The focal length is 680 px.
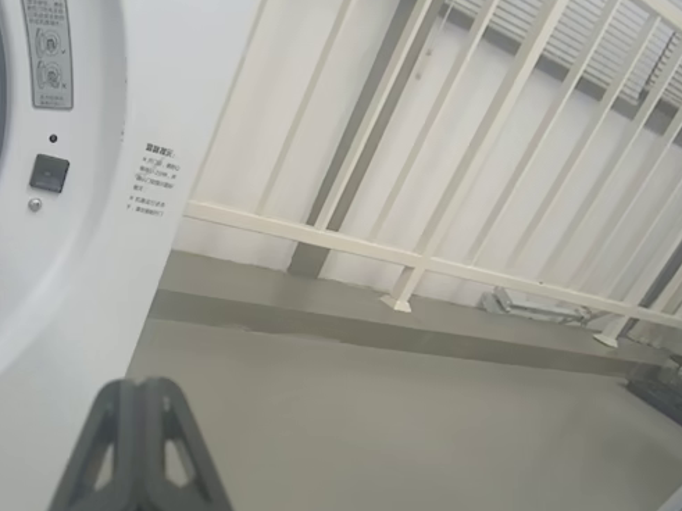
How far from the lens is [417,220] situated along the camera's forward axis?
1.98 meters

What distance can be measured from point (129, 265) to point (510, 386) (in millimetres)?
1716

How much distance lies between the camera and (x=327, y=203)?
181.3cm

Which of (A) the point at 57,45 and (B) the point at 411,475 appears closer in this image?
(A) the point at 57,45

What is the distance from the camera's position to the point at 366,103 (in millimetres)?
1758

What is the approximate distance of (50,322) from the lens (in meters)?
0.44

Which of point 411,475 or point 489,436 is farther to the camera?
point 489,436

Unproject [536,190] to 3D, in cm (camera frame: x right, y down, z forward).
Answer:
(53.6, -17.4, 216.5)

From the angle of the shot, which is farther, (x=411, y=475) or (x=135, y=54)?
(x=411, y=475)

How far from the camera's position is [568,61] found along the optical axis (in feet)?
6.59

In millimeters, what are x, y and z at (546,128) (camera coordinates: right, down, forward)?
(527, -330, 2051)

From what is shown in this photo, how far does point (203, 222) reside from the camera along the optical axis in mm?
1709

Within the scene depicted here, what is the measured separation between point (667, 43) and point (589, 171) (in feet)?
1.24

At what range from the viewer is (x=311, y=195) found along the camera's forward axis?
1784mm

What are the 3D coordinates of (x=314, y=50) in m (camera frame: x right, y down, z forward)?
(-0.064, -0.451, 1.598)

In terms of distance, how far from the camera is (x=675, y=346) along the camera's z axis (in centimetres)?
286.0

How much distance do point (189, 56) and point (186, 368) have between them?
95.7 centimetres

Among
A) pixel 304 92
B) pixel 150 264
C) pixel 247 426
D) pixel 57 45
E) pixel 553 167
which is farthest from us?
pixel 553 167

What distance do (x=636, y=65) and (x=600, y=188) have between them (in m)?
0.34

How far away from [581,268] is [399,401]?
1084 mm

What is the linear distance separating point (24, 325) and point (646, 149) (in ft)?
7.33

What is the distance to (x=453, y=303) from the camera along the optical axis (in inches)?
87.38

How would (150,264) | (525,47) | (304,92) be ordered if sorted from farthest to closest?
(525,47) → (304,92) → (150,264)
